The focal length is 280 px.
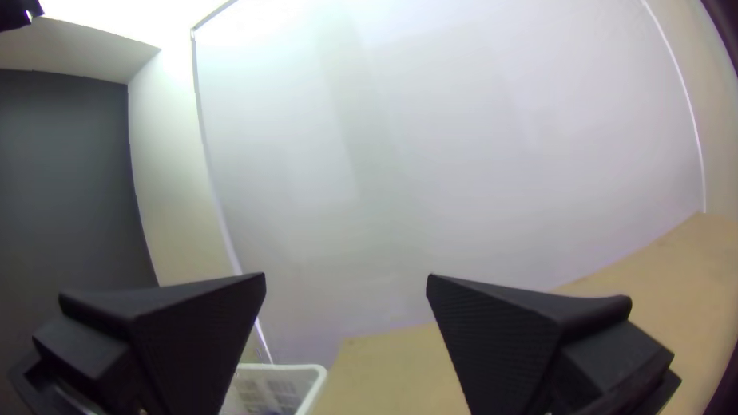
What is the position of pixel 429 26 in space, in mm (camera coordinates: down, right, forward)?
(-496, 177, 629)

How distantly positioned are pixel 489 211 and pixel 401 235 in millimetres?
236

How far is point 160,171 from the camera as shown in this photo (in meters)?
0.878

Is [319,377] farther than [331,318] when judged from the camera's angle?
No

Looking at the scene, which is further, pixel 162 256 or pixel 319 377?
pixel 162 256

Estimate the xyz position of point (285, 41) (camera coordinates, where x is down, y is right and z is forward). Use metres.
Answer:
(-0.520, -0.247, 0.714)

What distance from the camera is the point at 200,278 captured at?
86.6 cm

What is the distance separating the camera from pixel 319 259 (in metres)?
0.753

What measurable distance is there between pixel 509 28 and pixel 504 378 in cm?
83.9

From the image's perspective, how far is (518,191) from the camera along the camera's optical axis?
2.079 feet

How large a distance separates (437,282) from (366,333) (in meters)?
0.727

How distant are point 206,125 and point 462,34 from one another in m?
0.861

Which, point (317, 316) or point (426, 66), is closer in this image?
point (426, 66)

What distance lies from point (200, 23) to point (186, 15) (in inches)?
6.05

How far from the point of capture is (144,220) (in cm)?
93.7

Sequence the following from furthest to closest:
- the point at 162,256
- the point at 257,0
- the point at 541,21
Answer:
1. the point at 162,256
2. the point at 257,0
3. the point at 541,21

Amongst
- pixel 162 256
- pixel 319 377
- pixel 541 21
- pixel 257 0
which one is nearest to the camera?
pixel 319 377

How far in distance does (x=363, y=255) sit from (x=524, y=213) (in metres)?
0.445

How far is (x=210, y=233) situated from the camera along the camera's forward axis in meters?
0.836

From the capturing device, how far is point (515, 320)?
2.26 inches

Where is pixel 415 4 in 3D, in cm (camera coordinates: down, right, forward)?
(-58.1, 14.8, 62.5)

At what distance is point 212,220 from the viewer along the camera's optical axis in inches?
32.62

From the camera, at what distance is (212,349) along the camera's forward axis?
61 millimetres
